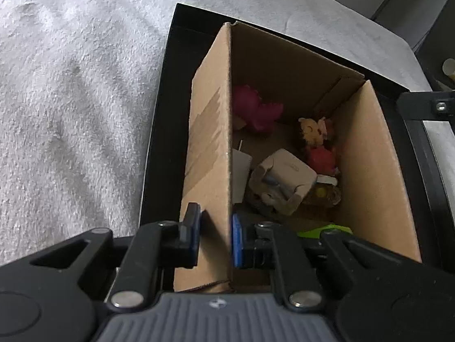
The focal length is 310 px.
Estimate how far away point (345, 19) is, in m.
0.65
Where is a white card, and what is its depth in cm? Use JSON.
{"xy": [241, 169], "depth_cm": 25.1}
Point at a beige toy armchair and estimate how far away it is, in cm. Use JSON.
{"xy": [282, 181], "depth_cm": 22.9}
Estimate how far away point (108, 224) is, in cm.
21.9
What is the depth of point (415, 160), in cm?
41.8
